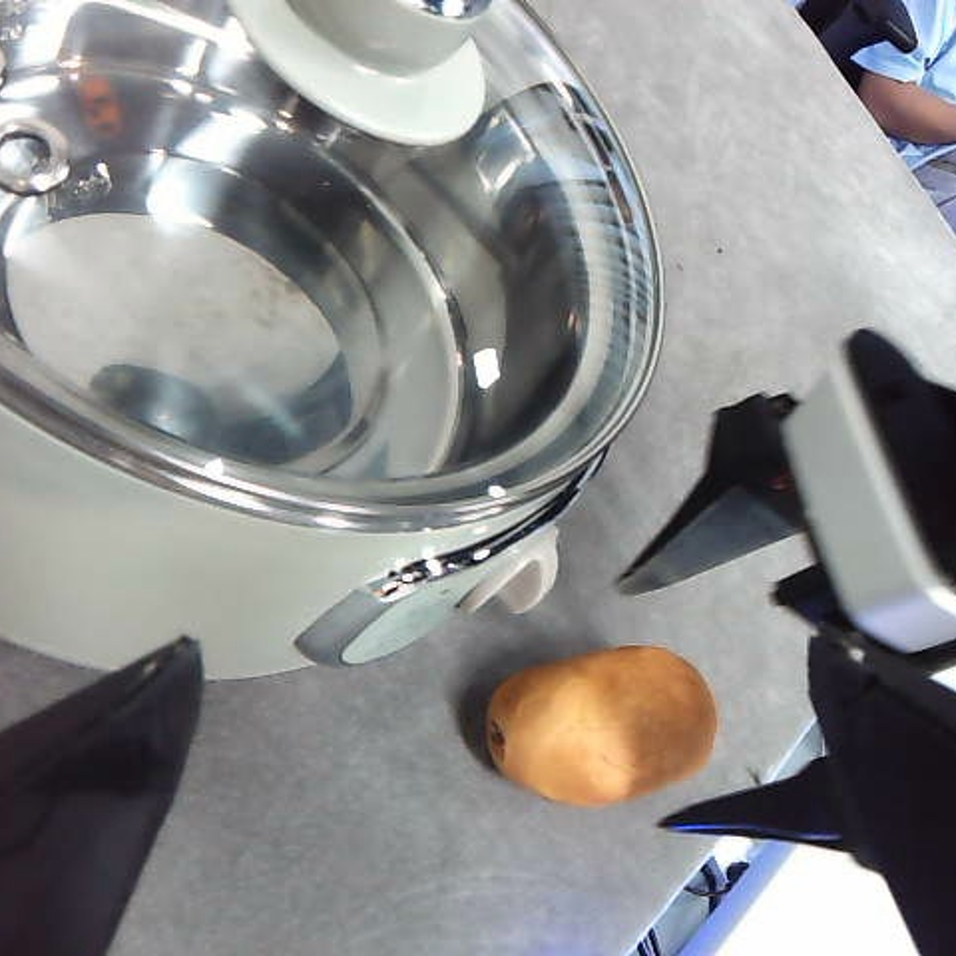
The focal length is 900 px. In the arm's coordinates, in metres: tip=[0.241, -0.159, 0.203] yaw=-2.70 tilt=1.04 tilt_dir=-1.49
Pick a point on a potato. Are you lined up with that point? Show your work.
Potato: at (596, 727)
Where the gripper would land if lowered vertically: (177, 879)
Error right in the image ≈ 0.129 m
Error up in the image ≈ 0.054 m
Image right, in the arm's axes = (cos(yaw), sin(yaw)) = (cos(-2.70), sin(-2.70)) = (-0.904, -0.427)
Image up, in the arm's axes = (-sin(yaw), cos(yaw)) = (0.427, -0.904)
Move = error right × image right + error up × image up = 0.129 × (-0.904, -0.427) + 0.054 × (0.427, -0.904) = (-0.094, -0.104) m
Goal = tip + move = (0.241, -0.159) + (-0.094, -0.104) = (0.147, -0.263) m
Distance to move = √((-0.094)² + (-0.104)²) = 0.140 m
Lined up (within 0.02 m)? 0.140 ≥ 0.02, so no
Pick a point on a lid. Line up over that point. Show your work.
Lid: at (295, 317)
Where the gripper would land if lowered vertically: (177, 879)
Error right in the image ≈ 0.001 m
Error up in the image ≈ 0.210 m
Image right, in the arm's axes = (cos(yaw), sin(yaw)) = (cos(-2.70), sin(-2.70)) = (-0.904, -0.427)
Image up, in the arm's axes = (-sin(yaw), cos(yaw)) = (0.427, -0.904)
Move = error right × image right + error up × image up = 0.001 × (-0.904, -0.427) + 0.210 × (0.427, -0.904) = (0.089, -0.190) m
Goal = tip + move = (0.241, -0.159) + (0.089, -0.190) = (0.330, -0.349) m
Distance to move = √(0.089² + (-0.190)²) = 0.210 m
Lined up to begin with (within 0.02 m)? 0.210 ≥ 0.02, so no
